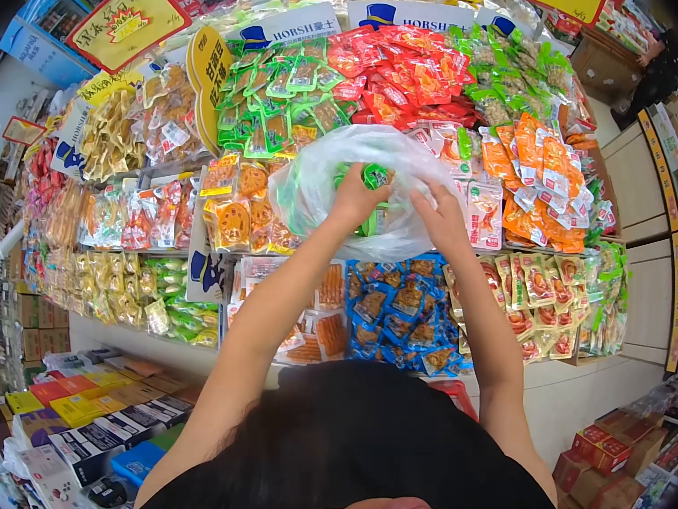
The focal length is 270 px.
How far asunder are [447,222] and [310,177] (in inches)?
8.57

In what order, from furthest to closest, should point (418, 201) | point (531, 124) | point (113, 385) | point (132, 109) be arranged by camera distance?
point (113, 385), point (132, 109), point (531, 124), point (418, 201)

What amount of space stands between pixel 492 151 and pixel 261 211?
467 mm

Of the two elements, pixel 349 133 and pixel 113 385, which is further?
pixel 113 385

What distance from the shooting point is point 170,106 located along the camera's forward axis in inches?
19.92

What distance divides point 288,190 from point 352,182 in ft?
0.39

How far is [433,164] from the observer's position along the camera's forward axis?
0.34 meters

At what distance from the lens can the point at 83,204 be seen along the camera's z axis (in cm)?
62.9

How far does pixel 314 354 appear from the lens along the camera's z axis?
0.56 meters

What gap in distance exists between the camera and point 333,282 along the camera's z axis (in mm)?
574

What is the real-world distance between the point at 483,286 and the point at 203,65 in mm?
650

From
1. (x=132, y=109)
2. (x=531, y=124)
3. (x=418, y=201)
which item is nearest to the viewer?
(x=418, y=201)

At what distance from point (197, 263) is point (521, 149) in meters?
0.70

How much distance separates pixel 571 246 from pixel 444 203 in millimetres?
360

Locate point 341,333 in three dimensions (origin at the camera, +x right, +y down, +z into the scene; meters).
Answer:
(0.006, 0.172, 0.578)

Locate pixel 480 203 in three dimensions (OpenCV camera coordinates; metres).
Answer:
(0.273, -0.098, 0.469)

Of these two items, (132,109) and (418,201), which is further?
(132,109)

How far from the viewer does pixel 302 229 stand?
17.81 inches

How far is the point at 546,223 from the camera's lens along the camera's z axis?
16.80 inches

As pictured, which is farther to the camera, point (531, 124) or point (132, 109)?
point (132, 109)

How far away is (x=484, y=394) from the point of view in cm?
31.4

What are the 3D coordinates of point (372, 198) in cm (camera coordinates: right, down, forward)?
(5.1, -8.3, 40.2)

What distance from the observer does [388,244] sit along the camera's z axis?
410 millimetres
